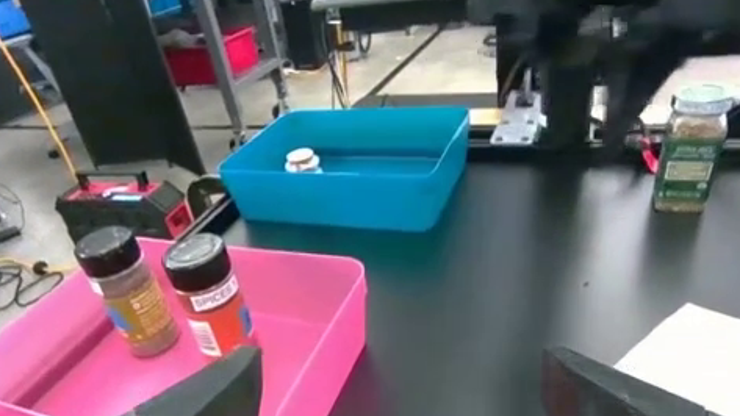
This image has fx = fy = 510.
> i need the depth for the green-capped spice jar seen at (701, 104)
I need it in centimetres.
approx. 42.8 cm
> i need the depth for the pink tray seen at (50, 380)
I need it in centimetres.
approx. 41.1 cm
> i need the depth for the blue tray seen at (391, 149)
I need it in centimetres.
approx. 65.2 cm
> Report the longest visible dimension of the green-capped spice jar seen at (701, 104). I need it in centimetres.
approx. 11.2 cm
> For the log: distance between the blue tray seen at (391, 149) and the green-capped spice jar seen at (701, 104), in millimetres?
approx. 335 mm
